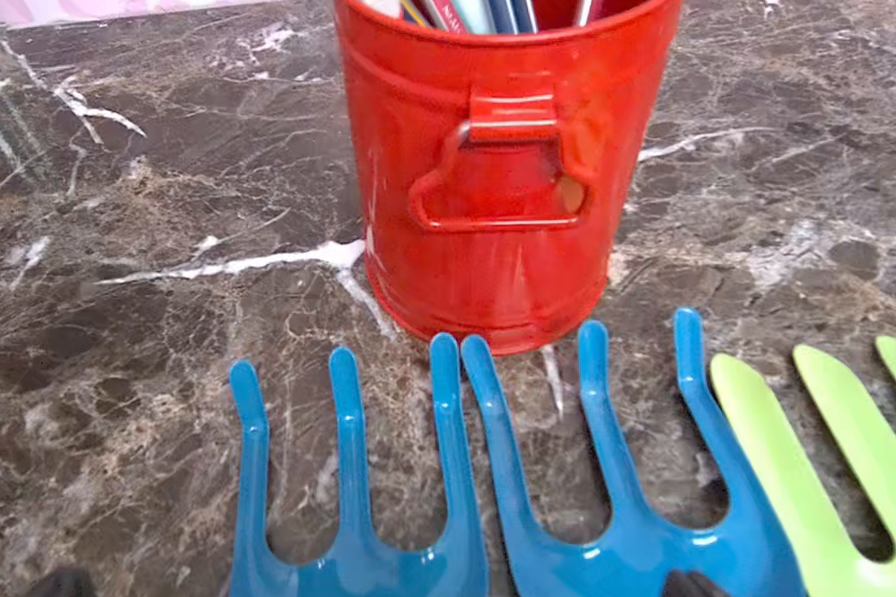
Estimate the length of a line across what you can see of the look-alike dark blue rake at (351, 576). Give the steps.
Physical size ≈ 7.1 cm
Edges: (231, 592), (485, 559)
Apparent size = √((485 − 231)² + (592 − 559)²) = 256 px
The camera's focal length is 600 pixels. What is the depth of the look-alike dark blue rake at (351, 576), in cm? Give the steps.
Depth = focal length × physical size ÷ apparent size = 600 × 7.1 ÷ 256 = 16.6 cm
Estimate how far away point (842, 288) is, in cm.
21.2
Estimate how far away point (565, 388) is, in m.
0.20
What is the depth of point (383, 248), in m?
0.20
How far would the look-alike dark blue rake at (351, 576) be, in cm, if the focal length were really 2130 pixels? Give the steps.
Depth = focal length × physical size ÷ apparent size = 2130 × 7.1 ÷ 256 = 59.1 cm
